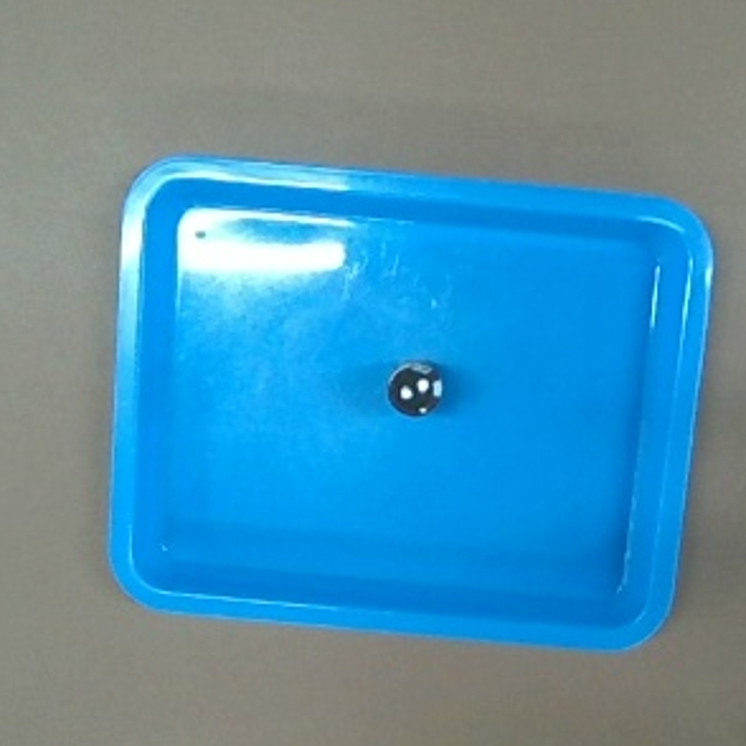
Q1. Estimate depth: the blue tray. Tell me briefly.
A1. It's roughly 59.9 centimetres from the lens.

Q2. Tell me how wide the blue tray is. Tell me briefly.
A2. I'd say 33.4 centimetres.

